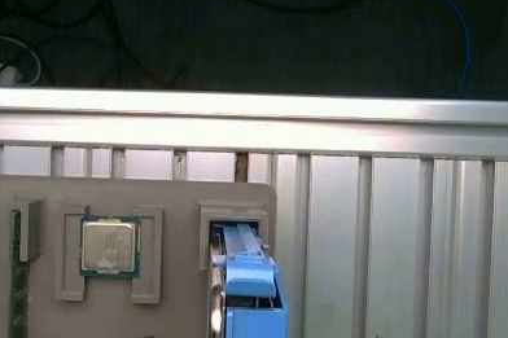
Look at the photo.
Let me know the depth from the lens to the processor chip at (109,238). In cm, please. 31.0
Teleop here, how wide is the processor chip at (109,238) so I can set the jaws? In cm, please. 3.3
